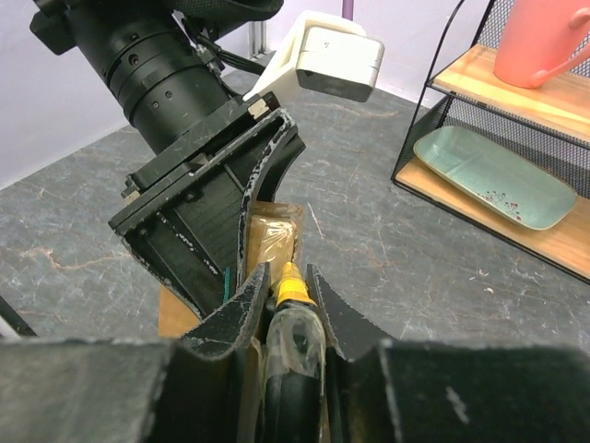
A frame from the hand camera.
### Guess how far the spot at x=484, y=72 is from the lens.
44.7 centimetres

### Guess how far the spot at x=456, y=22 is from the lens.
61.9 centimetres

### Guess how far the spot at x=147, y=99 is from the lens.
19.5 centimetres

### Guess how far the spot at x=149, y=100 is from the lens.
19.5 centimetres

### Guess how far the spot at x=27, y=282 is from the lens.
40.1 centimetres

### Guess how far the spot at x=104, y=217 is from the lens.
47.2 centimetres

